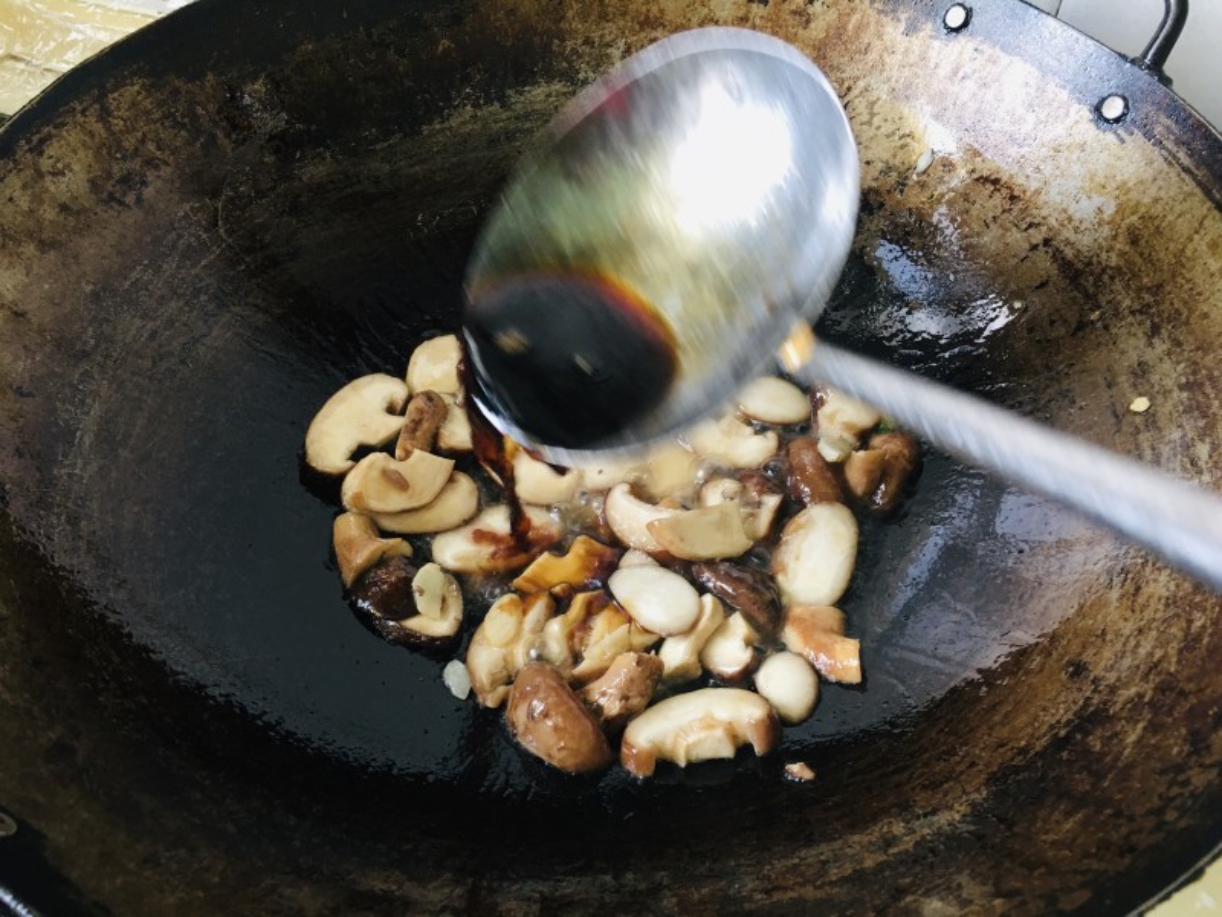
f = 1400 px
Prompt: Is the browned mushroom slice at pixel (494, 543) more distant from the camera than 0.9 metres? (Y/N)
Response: N.

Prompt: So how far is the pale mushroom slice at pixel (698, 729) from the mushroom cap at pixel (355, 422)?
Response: Approximately 0.142 metres.

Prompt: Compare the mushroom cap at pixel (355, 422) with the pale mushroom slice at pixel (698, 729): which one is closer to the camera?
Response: The pale mushroom slice.

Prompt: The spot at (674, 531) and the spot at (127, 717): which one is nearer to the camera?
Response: The spot at (127, 717).

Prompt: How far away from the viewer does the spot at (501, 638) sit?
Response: Approximately 0.388 metres.

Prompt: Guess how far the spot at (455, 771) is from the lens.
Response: Approximately 0.375 metres.

